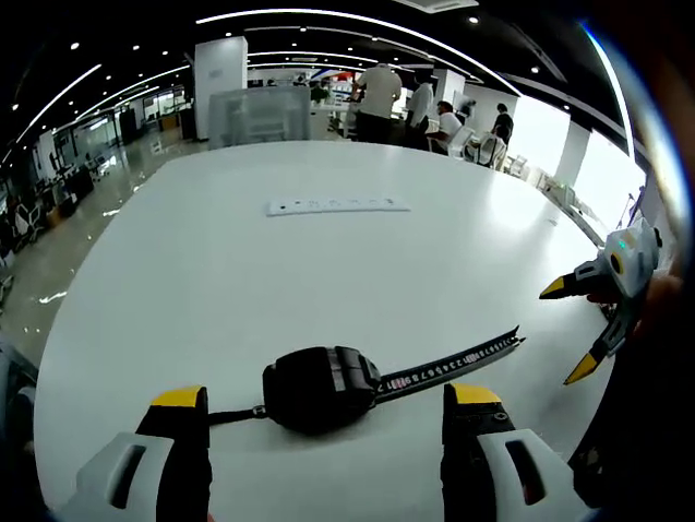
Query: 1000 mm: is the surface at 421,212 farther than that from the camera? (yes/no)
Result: no
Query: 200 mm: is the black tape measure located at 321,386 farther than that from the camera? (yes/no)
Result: no
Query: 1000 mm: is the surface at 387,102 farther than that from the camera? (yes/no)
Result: yes
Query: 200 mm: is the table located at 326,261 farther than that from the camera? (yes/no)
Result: yes
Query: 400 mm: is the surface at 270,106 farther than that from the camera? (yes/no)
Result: yes
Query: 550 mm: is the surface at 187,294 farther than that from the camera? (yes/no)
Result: no
